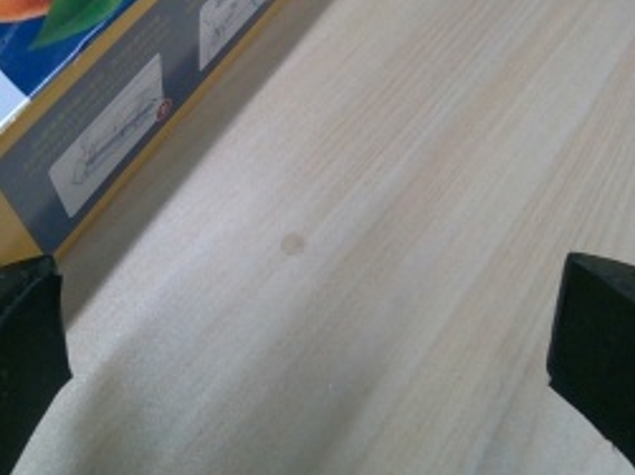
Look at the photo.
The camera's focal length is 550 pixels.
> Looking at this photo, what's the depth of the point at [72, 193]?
By my estimate, the point at [72, 193] is 115 millimeters from the camera.
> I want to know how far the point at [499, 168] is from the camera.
Measured from the camera, the point at [499, 168] is 166 millimeters away.
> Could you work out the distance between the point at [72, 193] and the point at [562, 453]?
distance from the point at [72, 193] to the point at [562, 453] is roughly 129 millimeters
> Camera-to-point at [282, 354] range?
From where the picture was taken, the point at [282, 354] is about 130 millimeters away.
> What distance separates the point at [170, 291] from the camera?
Looking through the camera, the point at [170, 291] is about 130 millimeters away.
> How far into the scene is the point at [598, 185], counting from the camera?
The depth of the point at [598, 185] is 171 millimeters.
